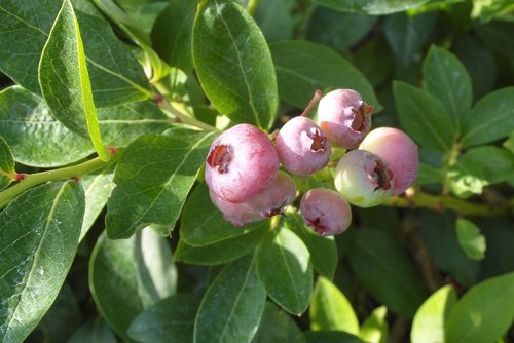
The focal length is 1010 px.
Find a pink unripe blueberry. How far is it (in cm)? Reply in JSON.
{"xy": [241, 163], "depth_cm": 15.5}
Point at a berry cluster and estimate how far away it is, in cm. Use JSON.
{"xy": [308, 155], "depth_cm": 16.0}
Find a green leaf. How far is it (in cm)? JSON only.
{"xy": [154, 180], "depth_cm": 17.6}
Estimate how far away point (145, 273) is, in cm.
23.8
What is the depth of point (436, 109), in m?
0.230
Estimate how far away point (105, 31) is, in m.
0.187
